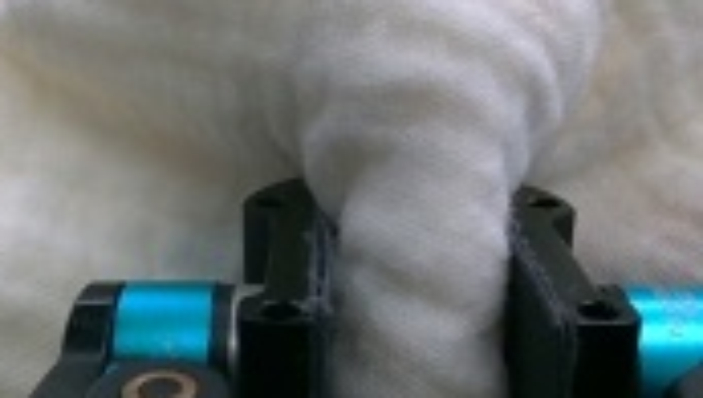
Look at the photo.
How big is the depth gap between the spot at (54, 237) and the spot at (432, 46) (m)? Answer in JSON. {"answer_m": 0.023}
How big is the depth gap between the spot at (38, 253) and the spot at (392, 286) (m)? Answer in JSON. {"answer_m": 0.030}
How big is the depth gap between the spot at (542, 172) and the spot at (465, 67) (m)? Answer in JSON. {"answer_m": 0.028}
